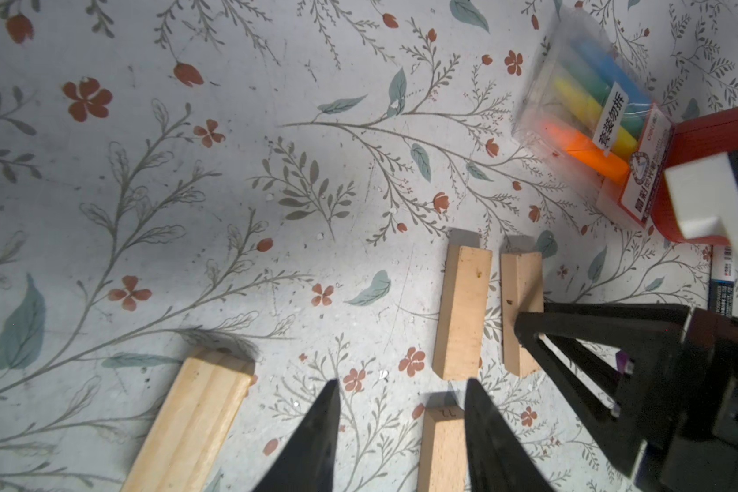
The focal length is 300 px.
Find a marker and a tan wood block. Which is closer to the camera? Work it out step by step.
Marker: pixel (573, 95), depth ≈ 20.6 cm
Tan wood block: pixel (464, 287), depth ≈ 17.9 cm
Comparison: 17.9 < 20.6
Answer: tan wood block
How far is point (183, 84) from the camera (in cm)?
13.9
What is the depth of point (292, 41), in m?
0.157
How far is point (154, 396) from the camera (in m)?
0.136
